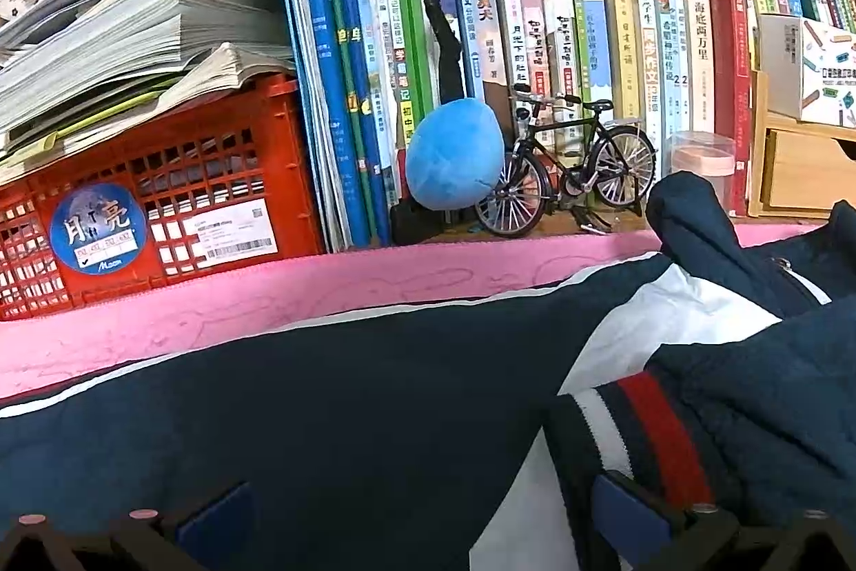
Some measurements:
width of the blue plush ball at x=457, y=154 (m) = 0.064
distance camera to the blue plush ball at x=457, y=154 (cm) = 31.2
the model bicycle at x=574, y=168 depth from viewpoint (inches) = 14.4
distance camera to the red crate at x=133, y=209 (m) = 0.334
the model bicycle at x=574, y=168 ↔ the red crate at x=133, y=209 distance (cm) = 33.9
